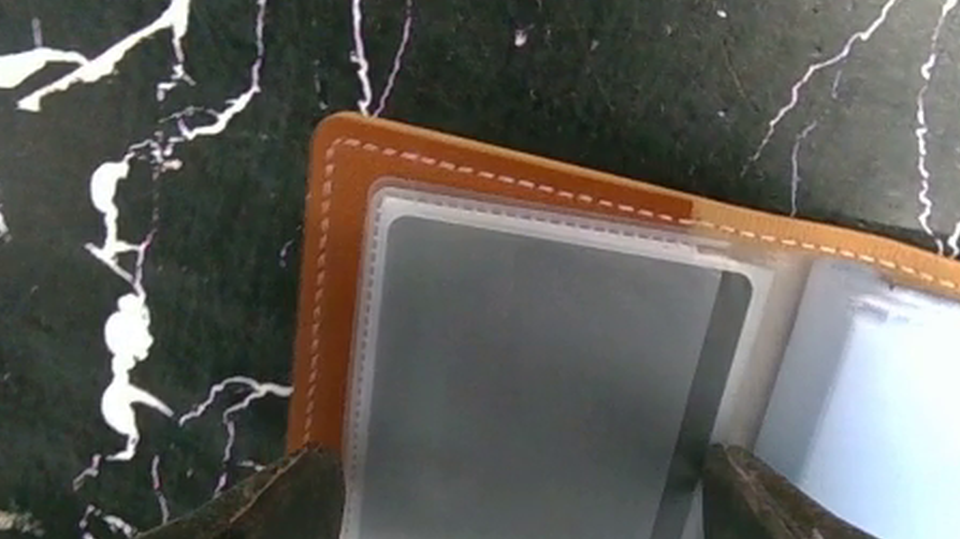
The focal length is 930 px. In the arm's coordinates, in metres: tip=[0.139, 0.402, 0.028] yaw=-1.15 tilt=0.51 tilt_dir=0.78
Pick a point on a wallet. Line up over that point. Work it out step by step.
Wallet: at (572, 323)
Where the gripper would land: (518, 458)
Gap right in the picture ≈ 0.009 m
Gap up in the picture ≈ 0.023 m
Picture right, in the arm's axes = (cos(yaw), sin(yaw)) = (cos(-1.15), sin(-1.15)) = (0.408, -0.913)
Picture up, in the arm's axes = (-sin(yaw), cos(yaw)) = (0.913, 0.408)
Move = gap right × picture right + gap up × picture up = 0.009 × (0.408, -0.913) + 0.023 × (0.913, 0.408) = (0.025, 0.001) m
Goal = tip + move = (0.139, 0.402) + (0.025, 0.001) = (0.164, 0.403) m
Distance to move = √(0.025² + 0.001²) = 0.025 m
Already lined up (within 0.02 m)? 0.025 ≥ 0.02, so no
